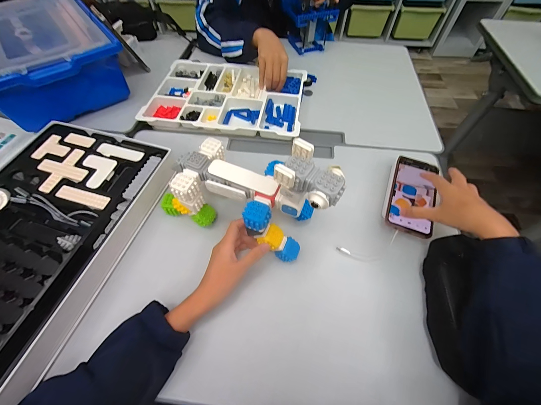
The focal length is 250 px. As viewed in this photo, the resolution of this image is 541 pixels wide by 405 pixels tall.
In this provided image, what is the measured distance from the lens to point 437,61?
6.614 ft

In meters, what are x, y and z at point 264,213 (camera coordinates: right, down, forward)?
(-0.008, 0.016, 0.344)

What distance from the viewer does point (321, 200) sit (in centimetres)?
27.9

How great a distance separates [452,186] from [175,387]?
0.491m

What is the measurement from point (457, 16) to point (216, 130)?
2.171 m

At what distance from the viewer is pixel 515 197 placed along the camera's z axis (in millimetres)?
1475

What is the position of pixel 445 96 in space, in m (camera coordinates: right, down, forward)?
(1.175, -0.712, 1.669)

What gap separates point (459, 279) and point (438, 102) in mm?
1755

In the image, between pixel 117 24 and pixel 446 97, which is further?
pixel 446 97

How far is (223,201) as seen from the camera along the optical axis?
19.61 inches

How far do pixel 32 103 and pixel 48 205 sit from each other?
0.300 meters

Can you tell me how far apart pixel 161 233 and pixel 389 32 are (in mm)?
2229

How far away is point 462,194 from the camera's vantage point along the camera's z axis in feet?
1.176

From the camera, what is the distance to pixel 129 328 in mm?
336

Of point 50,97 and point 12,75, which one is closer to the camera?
point 12,75

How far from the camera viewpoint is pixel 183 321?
338mm

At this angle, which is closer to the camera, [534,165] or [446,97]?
[534,165]

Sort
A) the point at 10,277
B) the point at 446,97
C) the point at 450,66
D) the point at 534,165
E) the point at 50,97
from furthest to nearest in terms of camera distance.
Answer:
the point at 450,66, the point at 446,97, the point at 534,165, the point at 50,97, the point at 10,277

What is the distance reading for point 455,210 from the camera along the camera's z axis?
0.356 metres

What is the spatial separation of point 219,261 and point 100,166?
31.7 cm

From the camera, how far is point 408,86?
727mm

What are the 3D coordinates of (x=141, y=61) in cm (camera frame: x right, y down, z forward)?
(-38.0, -41.5, 72.9)

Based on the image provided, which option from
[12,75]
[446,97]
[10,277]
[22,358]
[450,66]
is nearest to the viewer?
[22,358]
